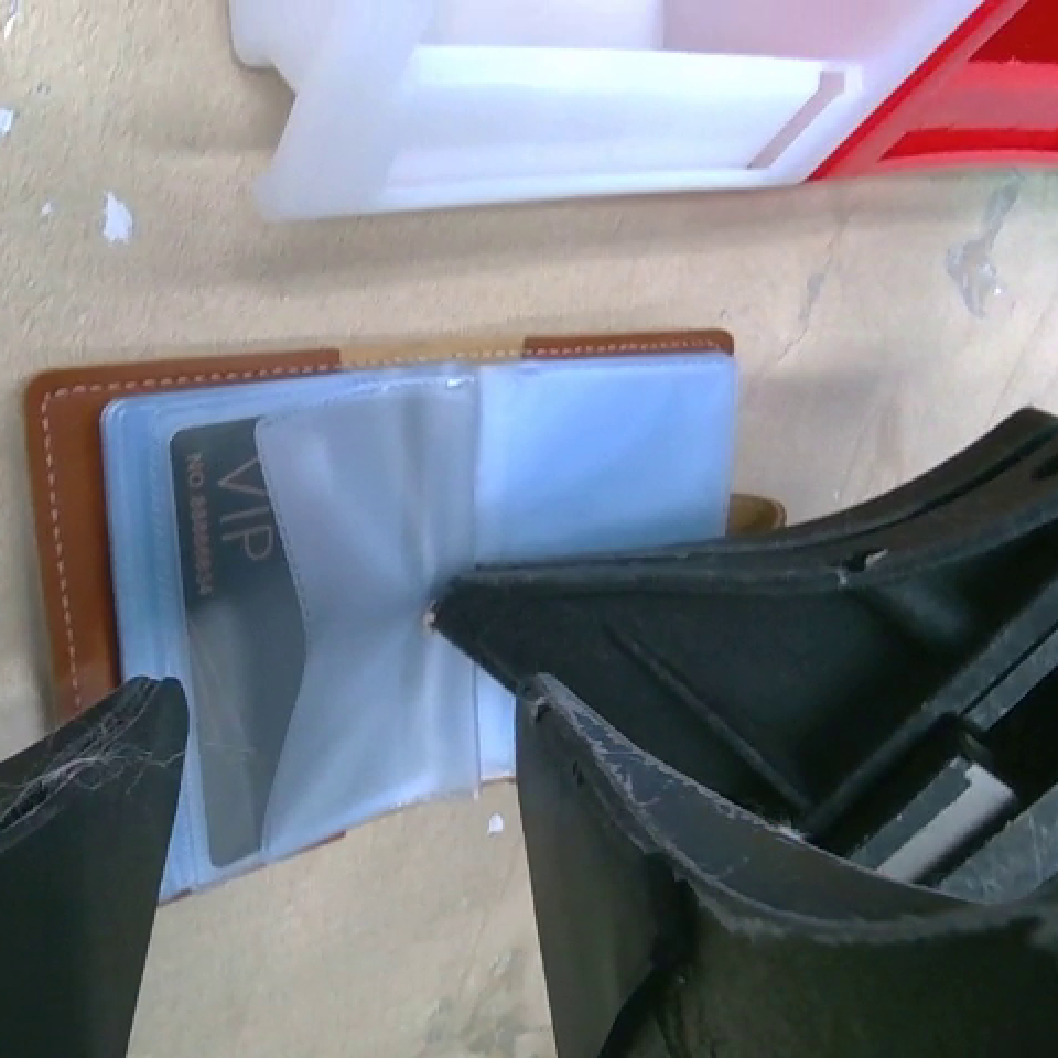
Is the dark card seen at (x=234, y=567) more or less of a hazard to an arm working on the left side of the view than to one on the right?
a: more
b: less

a

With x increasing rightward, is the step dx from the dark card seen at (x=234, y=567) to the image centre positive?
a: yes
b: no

a

